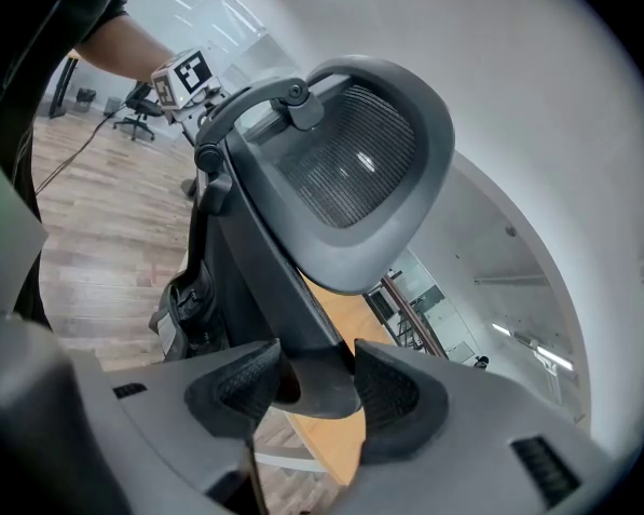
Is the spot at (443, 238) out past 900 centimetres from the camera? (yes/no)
no
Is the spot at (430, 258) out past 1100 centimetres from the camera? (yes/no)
no
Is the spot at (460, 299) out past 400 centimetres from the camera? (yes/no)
yes
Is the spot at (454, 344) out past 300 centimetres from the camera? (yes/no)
yes
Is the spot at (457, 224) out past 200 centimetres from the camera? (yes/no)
yes
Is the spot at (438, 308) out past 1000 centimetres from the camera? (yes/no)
no
